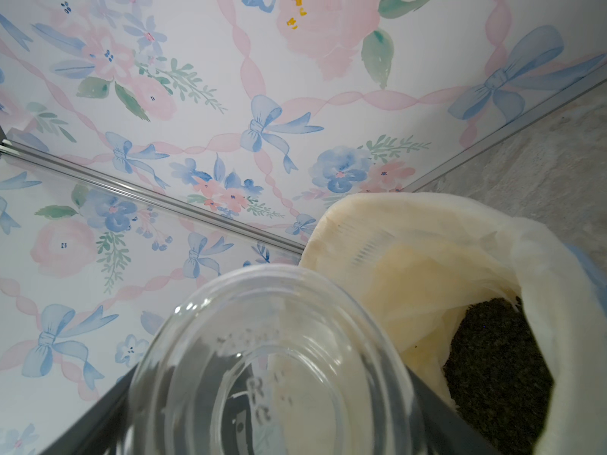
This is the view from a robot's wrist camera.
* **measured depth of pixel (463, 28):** 39 centimetres
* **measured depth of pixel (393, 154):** 58 centimetres
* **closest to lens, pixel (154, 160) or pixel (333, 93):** Pixel (333, 93)
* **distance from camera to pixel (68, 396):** 51 centimetres
